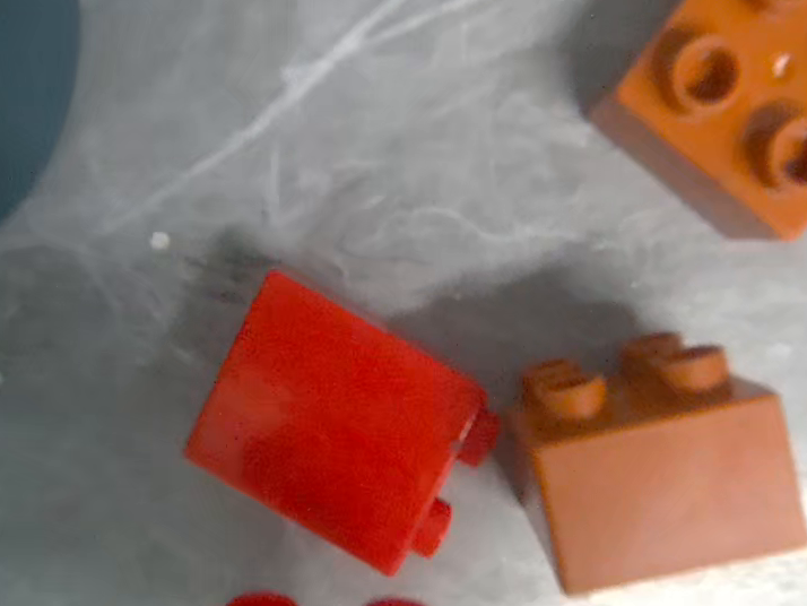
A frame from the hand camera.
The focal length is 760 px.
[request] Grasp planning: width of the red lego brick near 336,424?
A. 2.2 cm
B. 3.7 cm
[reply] B. 3.7 cm
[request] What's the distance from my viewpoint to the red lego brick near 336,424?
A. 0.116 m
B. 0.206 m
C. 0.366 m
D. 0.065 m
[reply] A. 0.116 m
